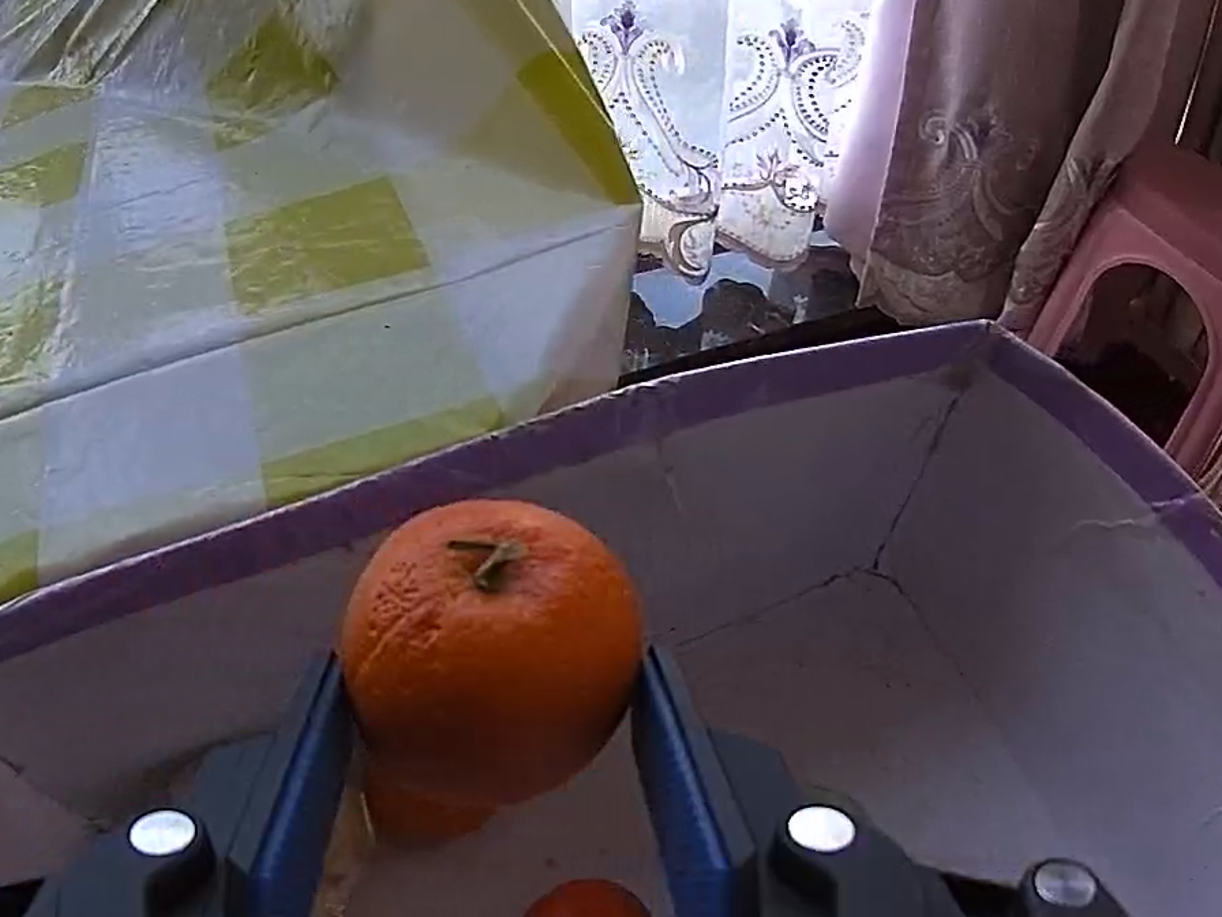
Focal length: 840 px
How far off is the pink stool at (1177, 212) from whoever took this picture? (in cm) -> Measured from the camera, the pink stool at (1177, 212) is 68.5 centimeters away.
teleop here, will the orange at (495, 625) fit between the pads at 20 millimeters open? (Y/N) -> N.
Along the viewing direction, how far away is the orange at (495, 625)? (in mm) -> From where the picture was taken, the orange at (495, 625) is about 103 millimeters away.
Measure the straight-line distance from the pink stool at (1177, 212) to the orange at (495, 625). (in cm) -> Measured in 3D, the distance from the pink stool at (1177, 212) to the orange at (495, 625) is 101.3 centimeters.
